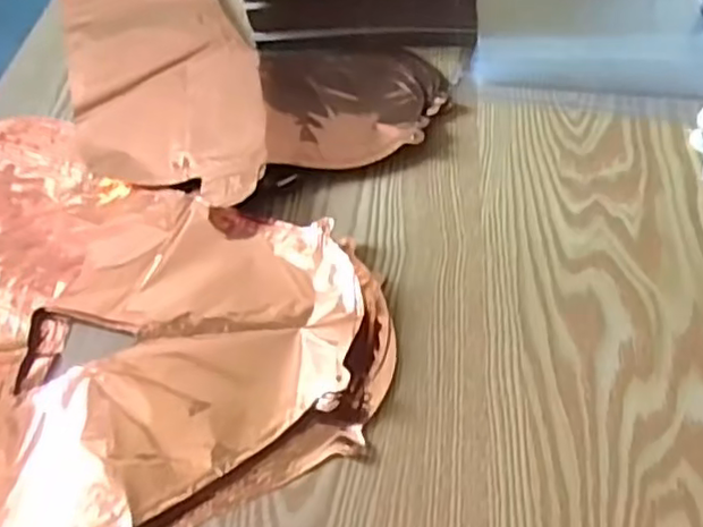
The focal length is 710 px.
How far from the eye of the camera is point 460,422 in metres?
0.390

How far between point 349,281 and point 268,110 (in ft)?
0.613

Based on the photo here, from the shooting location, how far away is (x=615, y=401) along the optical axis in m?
0.386

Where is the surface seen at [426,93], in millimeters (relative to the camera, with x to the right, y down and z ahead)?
(61, -137, 566)

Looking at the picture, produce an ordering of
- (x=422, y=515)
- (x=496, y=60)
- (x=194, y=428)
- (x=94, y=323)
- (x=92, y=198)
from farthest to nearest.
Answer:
1. (x=496, y=60)
2. (x=92, y=198)
3. (x=94, y=323)
4. (x=194, y=428)
5. (x=422, y=515)

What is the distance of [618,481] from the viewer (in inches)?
14.06

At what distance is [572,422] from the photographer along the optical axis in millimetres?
381

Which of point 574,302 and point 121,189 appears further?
point 121,189

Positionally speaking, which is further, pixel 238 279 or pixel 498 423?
pixel 238 279

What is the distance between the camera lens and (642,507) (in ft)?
1.139

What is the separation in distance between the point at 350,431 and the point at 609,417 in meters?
0.143

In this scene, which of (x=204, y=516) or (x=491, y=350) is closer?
(x=204, y=516)

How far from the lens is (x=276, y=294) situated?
0.456 m

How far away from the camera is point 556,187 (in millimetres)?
494

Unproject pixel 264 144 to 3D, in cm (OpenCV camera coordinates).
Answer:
(-6.3, -8.8, 53.1)

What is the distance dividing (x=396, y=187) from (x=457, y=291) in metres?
0.105

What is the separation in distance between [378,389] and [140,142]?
0.286 metres

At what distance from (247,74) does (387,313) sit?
0.268 metres

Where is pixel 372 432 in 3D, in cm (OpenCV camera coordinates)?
(1.2, 9.2, 39.1)

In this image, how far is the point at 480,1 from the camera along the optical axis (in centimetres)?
63.2

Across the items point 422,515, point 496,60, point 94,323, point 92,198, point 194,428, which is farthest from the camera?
point 496,60

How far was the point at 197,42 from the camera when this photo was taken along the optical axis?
0.644 metres

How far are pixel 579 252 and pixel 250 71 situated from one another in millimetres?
316
